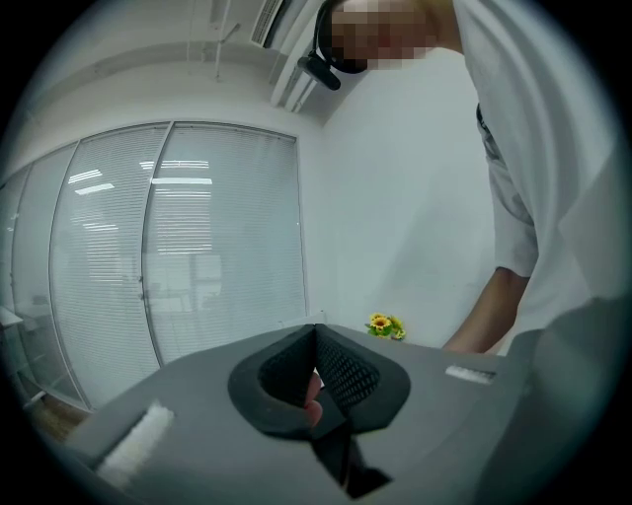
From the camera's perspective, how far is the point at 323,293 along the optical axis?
1109mm

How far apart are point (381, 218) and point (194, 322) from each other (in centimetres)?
130.4

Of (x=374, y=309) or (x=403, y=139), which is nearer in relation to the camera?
(x=403, y=139)

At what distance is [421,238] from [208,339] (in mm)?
1343

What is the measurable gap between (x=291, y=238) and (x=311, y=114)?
4.329ft

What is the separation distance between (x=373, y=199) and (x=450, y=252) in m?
0.510

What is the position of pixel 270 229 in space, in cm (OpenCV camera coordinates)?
(-32.1, -15.1, 100.0)

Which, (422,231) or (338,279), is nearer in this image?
(422,231)

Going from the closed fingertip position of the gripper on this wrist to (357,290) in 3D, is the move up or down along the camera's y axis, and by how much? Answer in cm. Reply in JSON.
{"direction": "down", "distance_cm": 21.8}

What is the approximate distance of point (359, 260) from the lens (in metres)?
0.970

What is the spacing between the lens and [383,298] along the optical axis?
809 mm

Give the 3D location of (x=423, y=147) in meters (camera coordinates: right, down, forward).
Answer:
(0.518, -0.505, 0.545)

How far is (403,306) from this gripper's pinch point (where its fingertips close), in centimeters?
78.6

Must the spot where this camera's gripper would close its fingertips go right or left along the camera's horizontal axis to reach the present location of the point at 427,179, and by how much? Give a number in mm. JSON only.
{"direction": "right", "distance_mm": 511}

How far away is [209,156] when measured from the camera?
80.6 cm

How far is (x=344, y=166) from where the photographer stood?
1010mm

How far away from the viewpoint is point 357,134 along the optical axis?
2.817 feet

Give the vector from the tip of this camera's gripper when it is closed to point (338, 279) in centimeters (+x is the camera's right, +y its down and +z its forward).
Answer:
(16.4, 17.4, 105.0)

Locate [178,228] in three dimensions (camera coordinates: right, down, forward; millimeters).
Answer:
(-858, -142, 725)

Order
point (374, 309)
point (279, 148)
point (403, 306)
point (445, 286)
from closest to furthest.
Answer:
point (445, 286) → point (403, 306) → point (374, 309) → point (279, 148)

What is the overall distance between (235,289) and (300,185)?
2.869 ft

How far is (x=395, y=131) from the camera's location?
64.2 cm

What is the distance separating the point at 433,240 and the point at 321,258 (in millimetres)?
737

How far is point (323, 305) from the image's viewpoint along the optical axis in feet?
3.617

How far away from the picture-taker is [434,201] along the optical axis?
55.3 cm

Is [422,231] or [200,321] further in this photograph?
[200,321]

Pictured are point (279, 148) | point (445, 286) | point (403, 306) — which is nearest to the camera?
point (445, 286)
